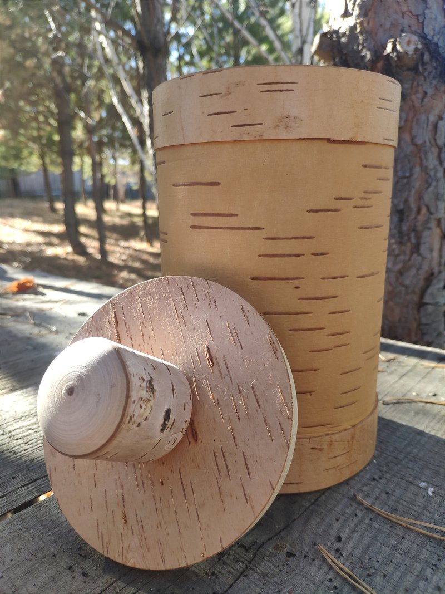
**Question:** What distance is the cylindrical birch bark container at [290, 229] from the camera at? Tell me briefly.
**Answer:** It's 258 millimeters away.

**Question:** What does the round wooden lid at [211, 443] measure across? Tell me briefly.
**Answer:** Somewhere near 106 millimeters.

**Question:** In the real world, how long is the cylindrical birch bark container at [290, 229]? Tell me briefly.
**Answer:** 170 millimeters.

